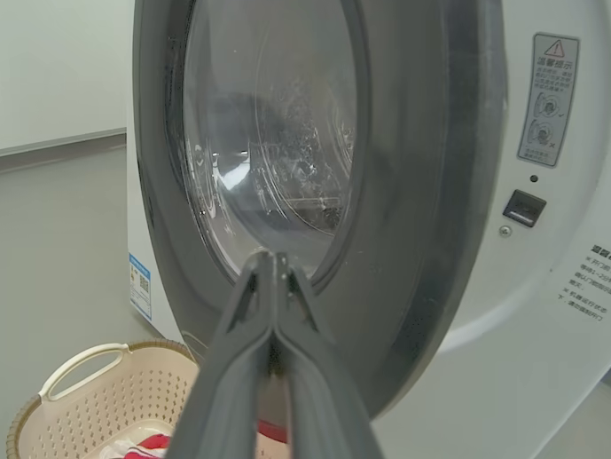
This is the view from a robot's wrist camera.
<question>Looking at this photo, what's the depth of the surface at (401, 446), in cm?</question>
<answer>41.0</answer>
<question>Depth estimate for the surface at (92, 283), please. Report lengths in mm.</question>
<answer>787</answer>
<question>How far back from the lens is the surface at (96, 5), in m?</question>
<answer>0.991</answer>
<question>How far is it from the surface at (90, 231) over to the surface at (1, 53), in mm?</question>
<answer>441</answer>
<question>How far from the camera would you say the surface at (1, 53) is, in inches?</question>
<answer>34.6</answer>
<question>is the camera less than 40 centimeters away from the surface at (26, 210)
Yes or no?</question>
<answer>no</answer>
